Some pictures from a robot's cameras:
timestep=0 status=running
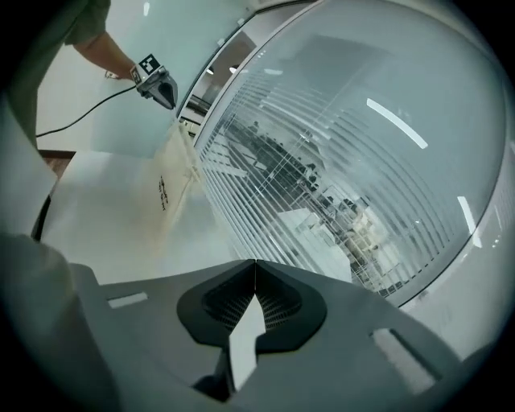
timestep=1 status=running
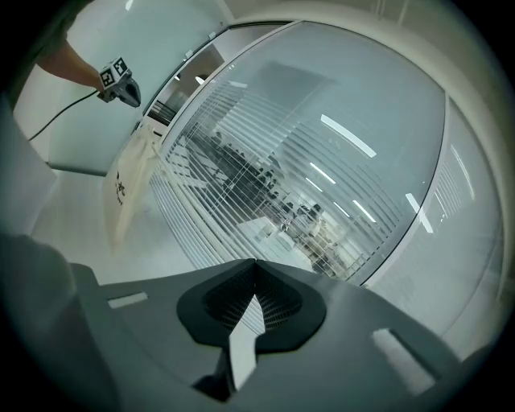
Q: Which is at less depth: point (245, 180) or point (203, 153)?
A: point (245, 180)
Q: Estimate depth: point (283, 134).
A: approximately 37.4 centimetres
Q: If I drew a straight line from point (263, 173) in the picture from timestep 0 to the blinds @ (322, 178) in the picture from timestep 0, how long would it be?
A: approximately 19.3 centimetres
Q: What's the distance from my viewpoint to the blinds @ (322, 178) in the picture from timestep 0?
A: approximately 29.4 centimetres
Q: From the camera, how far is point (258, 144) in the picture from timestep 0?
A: approximately 42.5 centimetres
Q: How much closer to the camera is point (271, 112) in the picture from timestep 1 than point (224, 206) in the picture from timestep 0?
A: 12.2 centimetres
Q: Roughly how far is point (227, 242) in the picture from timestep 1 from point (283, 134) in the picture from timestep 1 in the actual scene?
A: approximately 42.6 centimetres
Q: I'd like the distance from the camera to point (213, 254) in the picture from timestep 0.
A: approximately 39.4 centimetres
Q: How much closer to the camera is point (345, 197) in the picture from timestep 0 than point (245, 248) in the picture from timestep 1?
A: 13.6 centimetres
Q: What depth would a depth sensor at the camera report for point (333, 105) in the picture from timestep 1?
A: approximately 30.8 centimetres
